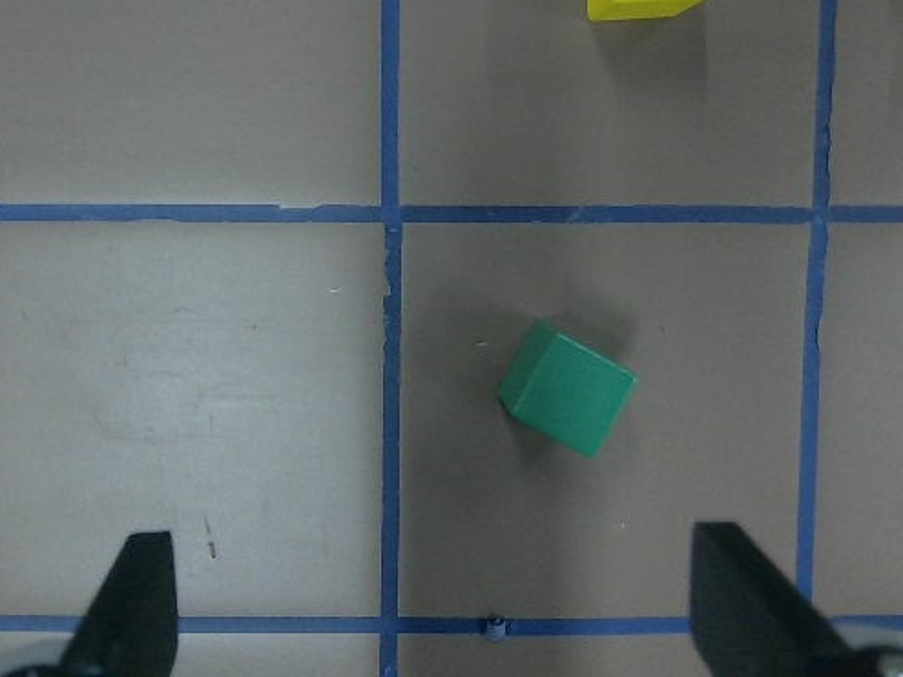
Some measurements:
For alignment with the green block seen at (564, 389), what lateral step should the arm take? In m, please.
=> right 0.089 metres
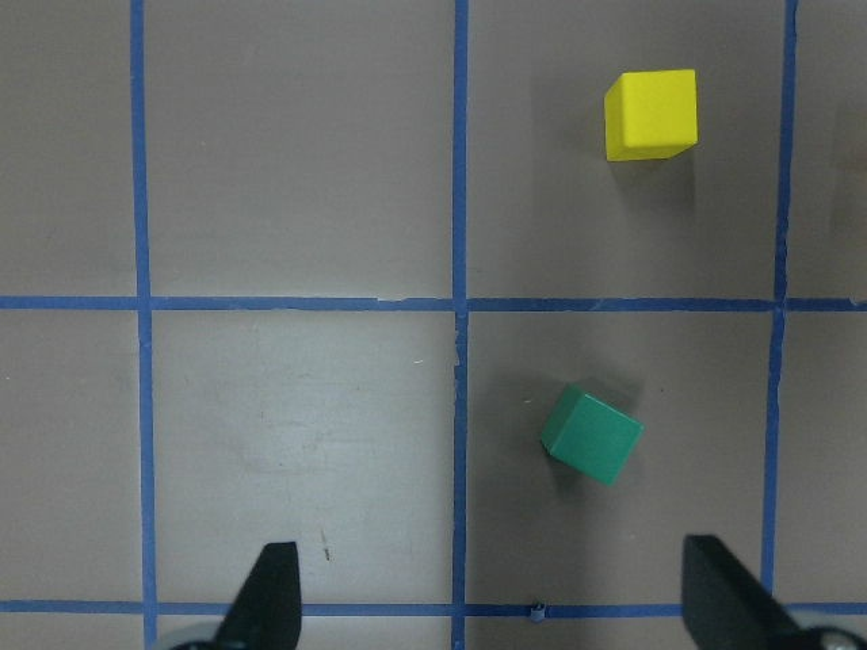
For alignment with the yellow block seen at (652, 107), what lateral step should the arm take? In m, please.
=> right 0.128 metres
